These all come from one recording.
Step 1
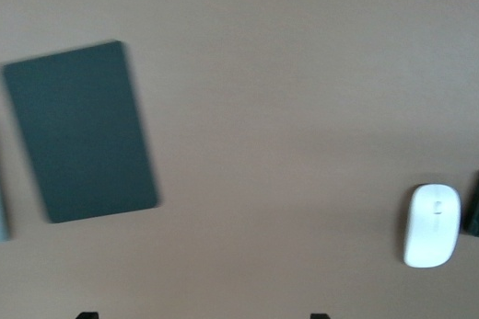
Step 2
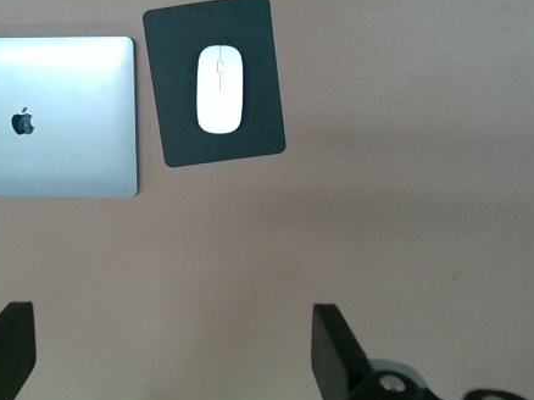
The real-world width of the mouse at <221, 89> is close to 6 cm.
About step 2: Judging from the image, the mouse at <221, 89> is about 11 cm long.
